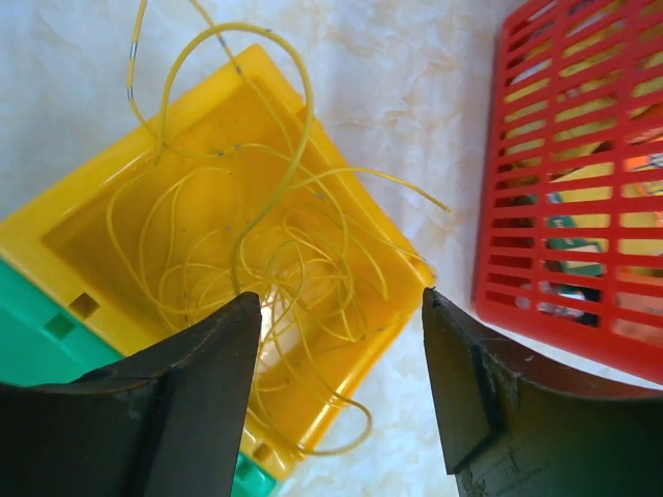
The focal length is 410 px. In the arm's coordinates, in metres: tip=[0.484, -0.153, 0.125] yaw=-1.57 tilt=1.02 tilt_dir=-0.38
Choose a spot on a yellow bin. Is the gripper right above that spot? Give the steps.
Yellow bin: at (56, 240)
Where the gripper would land: (249, 288)
Offset right in the image ≈ -0.091 m
Offset up in the image ≈ 0.022 m
Image right, in the arm's axes = (cos(yaw), sin(yaw)) = (cos(-1.57), sin(-1.57)) = (0.001, -1.000)
Image up, in the arm's axes = (-sin(yaw), cos(yaw)) = (1.000, 0.001)
Move = offset right · image right + offset up · image up = -0.091 · (0.001, -1.000) + 0.022 · (1.000, 0.001) = (0.022, 0.091) m
Goal = tip + move = (0.484, -0.153) + (0.022, 0.091) = (0.506, -0.062) m
Length of the move = √(0.022² + 0.091²) = 0.094 m
Lined up (within 0.02 m)? 0.094 ≥ 0.02, so no
